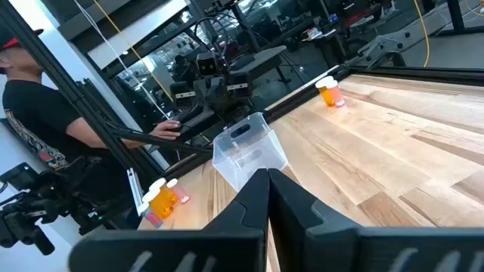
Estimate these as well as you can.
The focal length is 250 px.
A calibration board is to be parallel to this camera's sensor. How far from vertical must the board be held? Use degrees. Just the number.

19

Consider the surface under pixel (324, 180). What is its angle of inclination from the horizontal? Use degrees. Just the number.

0

